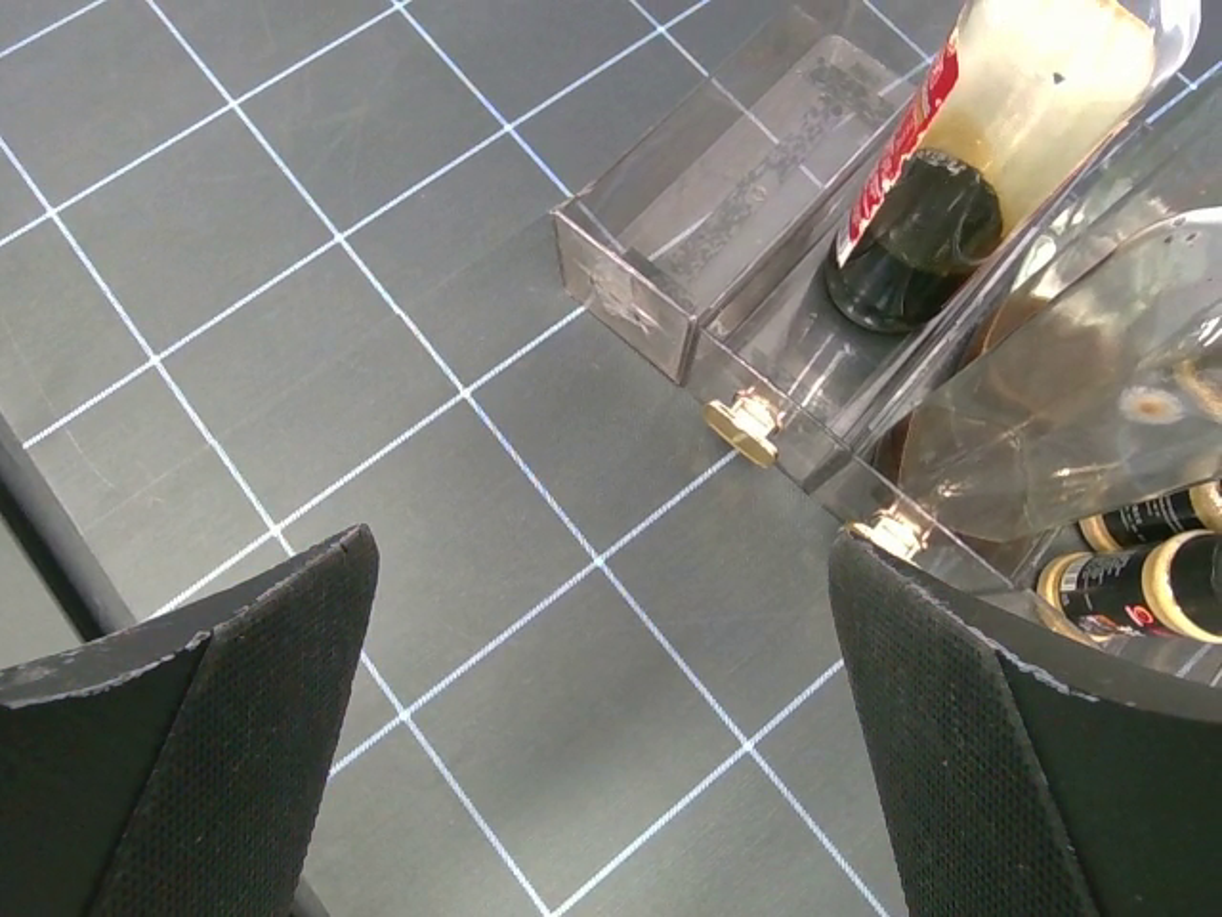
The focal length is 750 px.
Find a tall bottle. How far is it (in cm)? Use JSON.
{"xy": [1033, 81], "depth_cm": 22.7}
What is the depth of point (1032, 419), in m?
0.227
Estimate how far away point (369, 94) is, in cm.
40.7
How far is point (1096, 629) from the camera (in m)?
0.315
